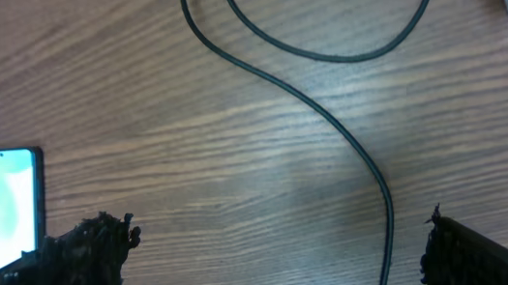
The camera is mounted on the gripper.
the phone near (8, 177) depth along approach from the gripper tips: 16 cm
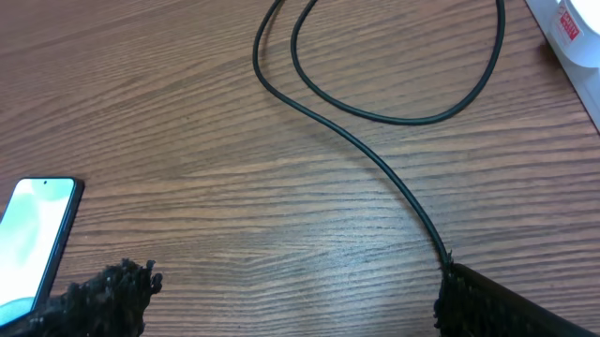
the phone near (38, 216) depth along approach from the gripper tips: 15 cm
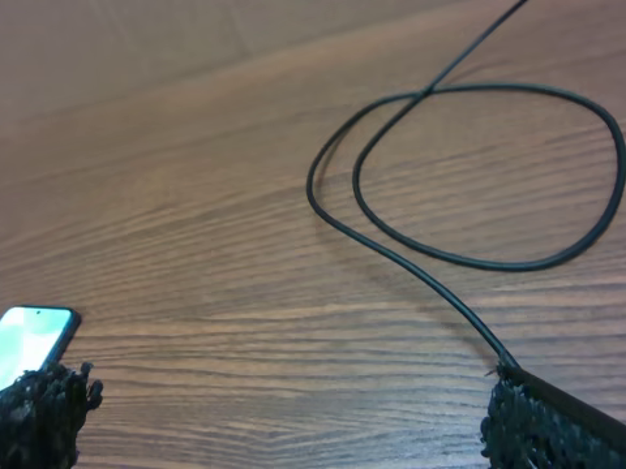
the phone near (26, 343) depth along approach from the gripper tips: 17 cm
